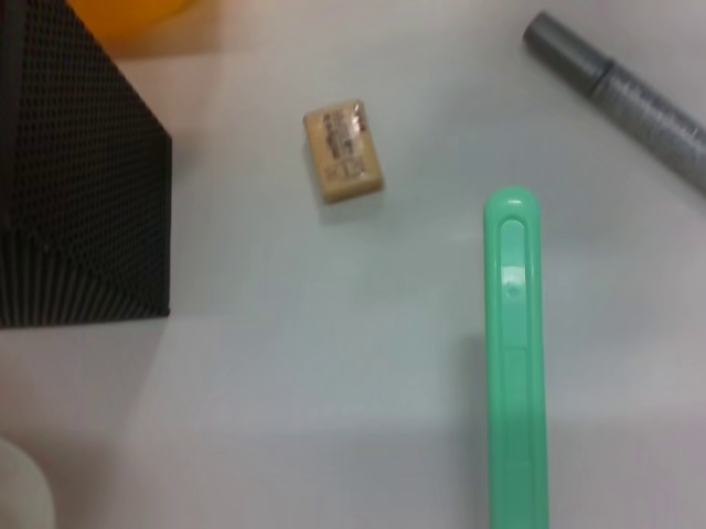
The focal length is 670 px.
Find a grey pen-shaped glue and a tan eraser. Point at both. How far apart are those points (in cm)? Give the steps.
Grey pen-shaped glue: pixel (629, 93), depth ≈ 23.0 cm
Tan eraser: pixel (344, 152), depth ≈ 23.7 cm
Difference in the image plane ≈ 9.8 cm
Depth difference = 23.7 − 23.0 = 0.7 cm
Distance = √(difference in the image plane² + depth difference²) = √(9.8² + 0.7²) = 9.8 cm
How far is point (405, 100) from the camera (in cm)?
25.3
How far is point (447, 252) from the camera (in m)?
0.237
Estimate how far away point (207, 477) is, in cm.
22.6
